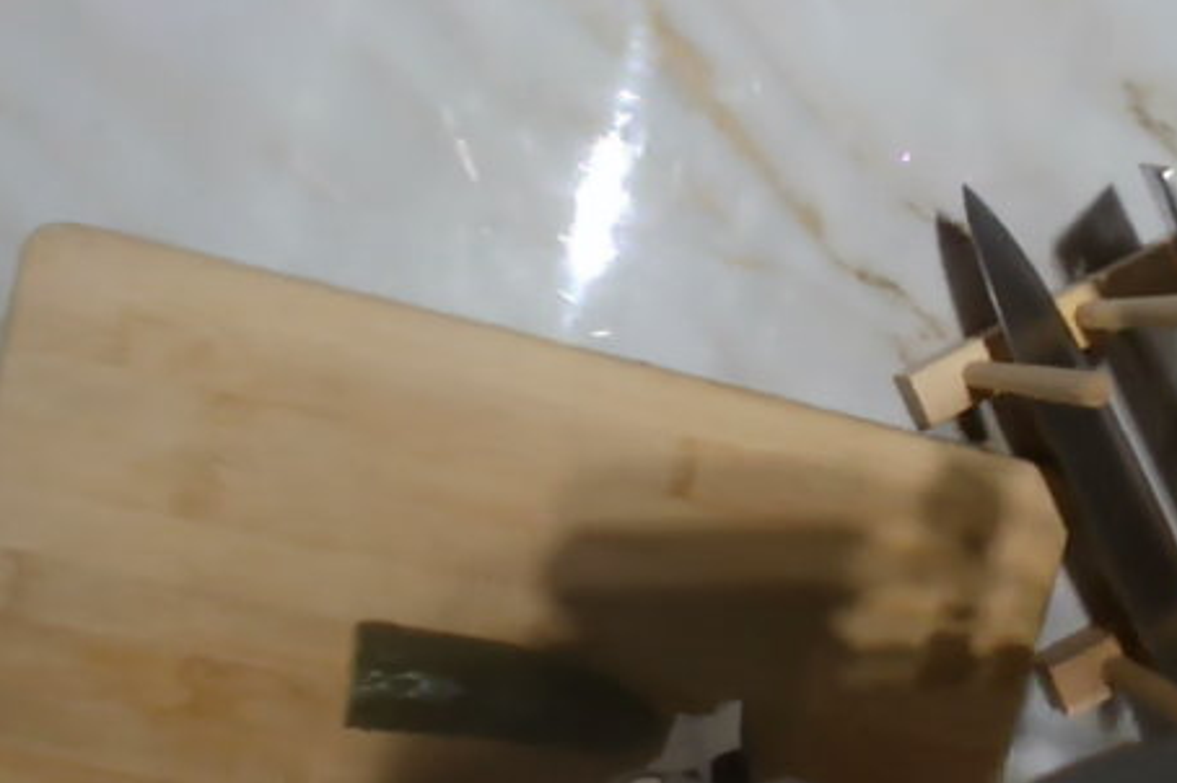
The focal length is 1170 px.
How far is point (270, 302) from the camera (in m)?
0.352
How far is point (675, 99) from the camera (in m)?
0.384
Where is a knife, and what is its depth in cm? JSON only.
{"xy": [1084, 455], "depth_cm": 37.6}
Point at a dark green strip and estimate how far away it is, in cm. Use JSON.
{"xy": [499, 688], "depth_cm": 35.0}
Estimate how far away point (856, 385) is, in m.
0.399
